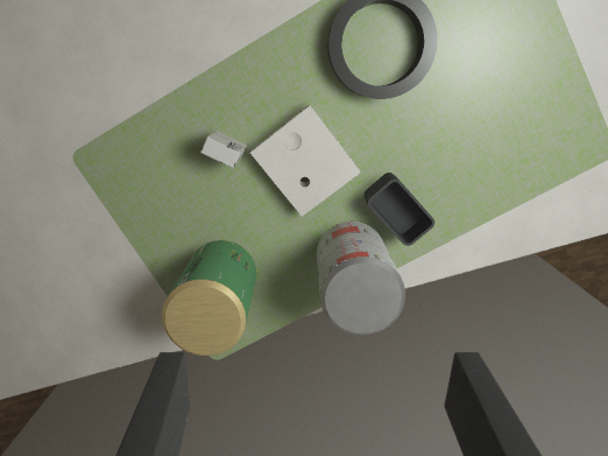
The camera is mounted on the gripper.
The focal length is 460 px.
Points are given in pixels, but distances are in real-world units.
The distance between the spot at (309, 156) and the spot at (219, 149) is 88 millimeters.
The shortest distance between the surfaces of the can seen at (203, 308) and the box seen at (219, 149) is 89 millimeters.
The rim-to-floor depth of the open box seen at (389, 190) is 30 millimeters.
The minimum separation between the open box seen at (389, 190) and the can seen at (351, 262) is 14 millimeters.
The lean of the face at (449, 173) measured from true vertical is 90°.
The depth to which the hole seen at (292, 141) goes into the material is 4 millimeters.
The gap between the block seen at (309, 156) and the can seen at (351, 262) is 33 millimeters.
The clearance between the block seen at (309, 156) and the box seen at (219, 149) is 7 millimeters.
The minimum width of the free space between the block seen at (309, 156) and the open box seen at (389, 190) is 23 millimeters.
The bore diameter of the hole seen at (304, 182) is 11 millimeters.
